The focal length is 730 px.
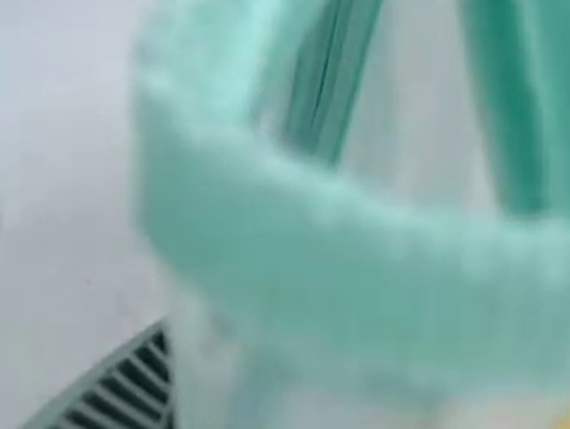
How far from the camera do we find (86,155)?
11.95 inches

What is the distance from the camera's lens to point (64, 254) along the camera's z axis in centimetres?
27.8

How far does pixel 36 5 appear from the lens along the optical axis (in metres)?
0.359

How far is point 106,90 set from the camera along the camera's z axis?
32.3cm

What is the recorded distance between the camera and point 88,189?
29.4cm

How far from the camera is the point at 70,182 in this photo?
296 millimetres

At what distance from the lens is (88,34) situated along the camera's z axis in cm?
34.4

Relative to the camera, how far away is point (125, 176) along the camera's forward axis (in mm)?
297

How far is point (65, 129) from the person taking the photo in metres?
0.312
